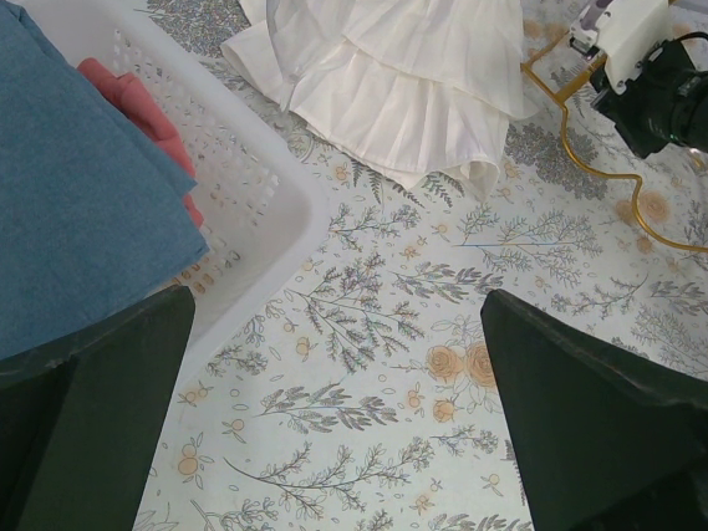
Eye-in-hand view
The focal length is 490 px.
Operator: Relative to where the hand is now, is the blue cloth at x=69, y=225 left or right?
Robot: Left, judging by the image.
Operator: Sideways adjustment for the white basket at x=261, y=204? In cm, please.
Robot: It's 5.5 centimetres to the left.
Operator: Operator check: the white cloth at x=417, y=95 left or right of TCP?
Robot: For the white cloth at x=417, y=95, it's right.
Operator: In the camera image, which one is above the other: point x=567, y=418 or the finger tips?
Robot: In the camera image, the finger tips are above point x=567, y=418.
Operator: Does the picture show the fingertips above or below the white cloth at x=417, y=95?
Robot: The fingertips appear below the white cloth at x=417, y=95 in the picture.
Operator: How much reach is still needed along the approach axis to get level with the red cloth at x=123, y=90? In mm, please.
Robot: Approx. 218 millimetres.
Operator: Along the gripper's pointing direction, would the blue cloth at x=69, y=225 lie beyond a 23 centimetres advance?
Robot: no
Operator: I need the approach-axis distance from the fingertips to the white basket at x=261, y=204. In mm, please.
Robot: 160 millimetres in the pointing direction.
